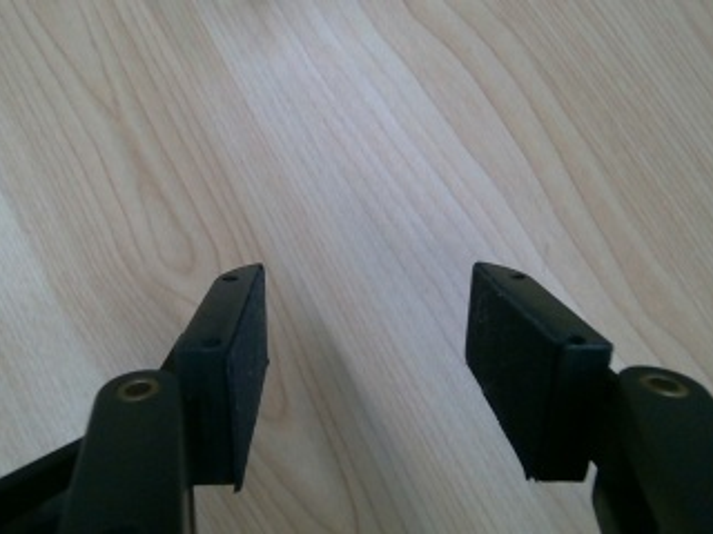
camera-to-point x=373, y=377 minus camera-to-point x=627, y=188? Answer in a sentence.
That's about -36 millimeters.
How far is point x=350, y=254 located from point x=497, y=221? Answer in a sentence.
It's about 55 millimeters.
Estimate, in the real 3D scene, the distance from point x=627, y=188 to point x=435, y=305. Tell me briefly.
Roughly 91 millimeters.
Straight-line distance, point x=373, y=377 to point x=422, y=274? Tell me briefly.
roughly 37 millimeters
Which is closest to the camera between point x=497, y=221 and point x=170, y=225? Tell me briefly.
Should be point x=170, y=225.
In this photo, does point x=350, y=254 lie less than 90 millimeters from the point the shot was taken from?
nope
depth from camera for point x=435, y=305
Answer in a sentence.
Point x=435, y=305 sits about 161 millimeters away.
